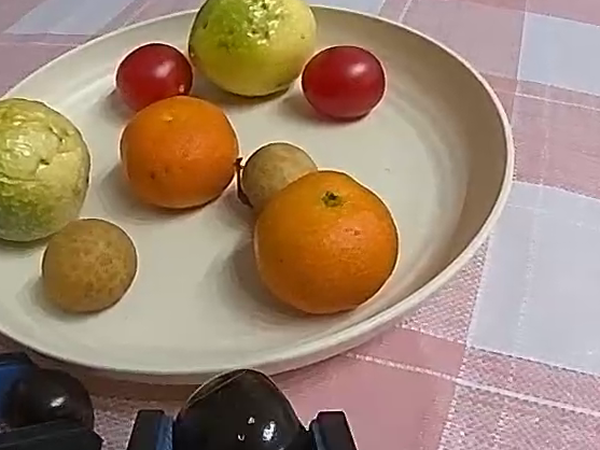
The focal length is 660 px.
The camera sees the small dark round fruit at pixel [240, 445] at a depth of 12.4 cm.
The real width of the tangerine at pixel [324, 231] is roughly 4.2 cm.
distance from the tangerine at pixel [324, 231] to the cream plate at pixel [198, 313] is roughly 5.2 cm
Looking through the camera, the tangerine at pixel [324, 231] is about 18.5 cm away.
